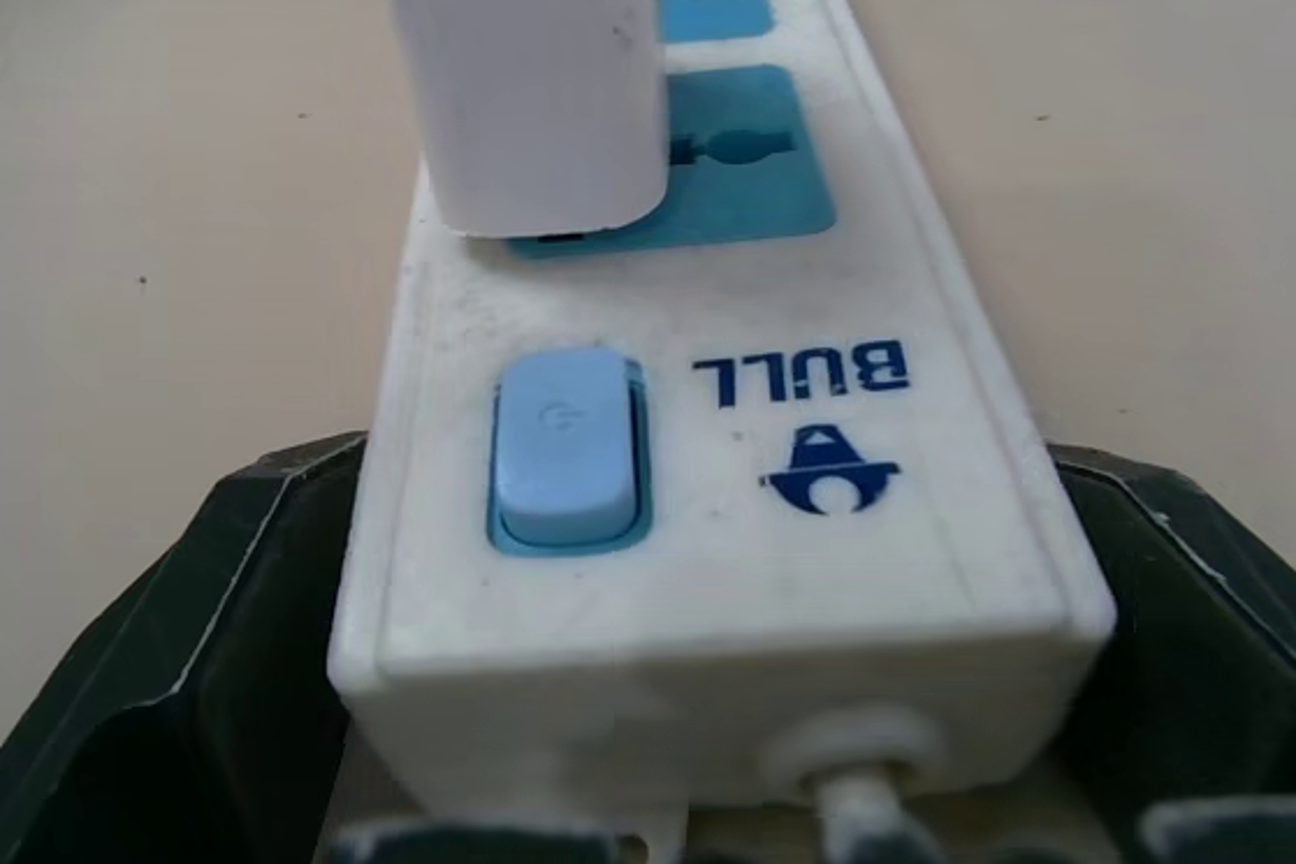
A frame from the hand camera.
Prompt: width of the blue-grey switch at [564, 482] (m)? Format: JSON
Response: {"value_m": 0.01}

